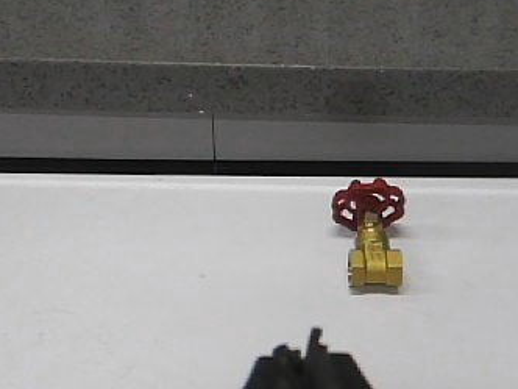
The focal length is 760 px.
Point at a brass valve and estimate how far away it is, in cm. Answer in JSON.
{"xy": [365, 208], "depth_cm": 52.8}
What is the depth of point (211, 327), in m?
0.47
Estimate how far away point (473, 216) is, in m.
0.57
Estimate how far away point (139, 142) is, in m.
0.59
